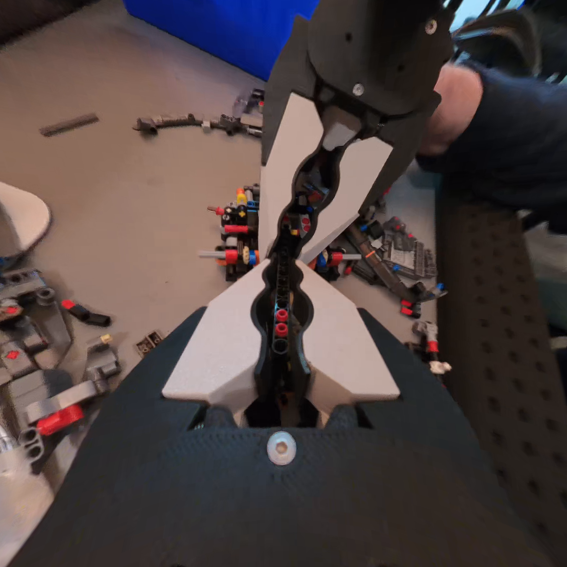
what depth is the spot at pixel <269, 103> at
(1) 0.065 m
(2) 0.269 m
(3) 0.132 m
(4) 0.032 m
3
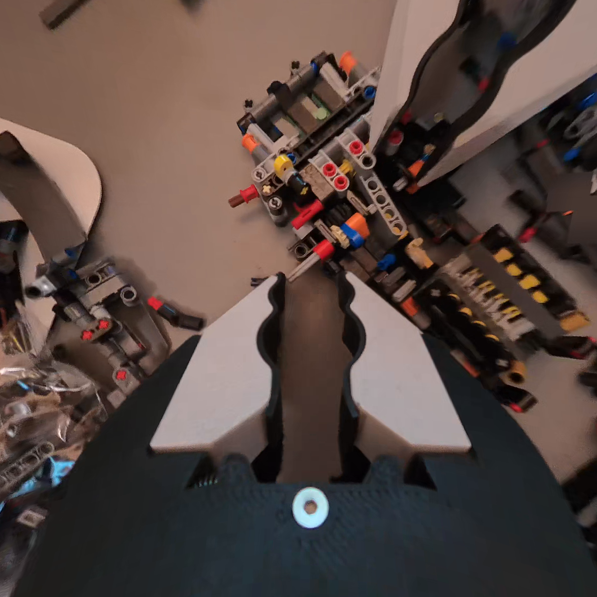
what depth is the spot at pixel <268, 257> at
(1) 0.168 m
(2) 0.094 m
1
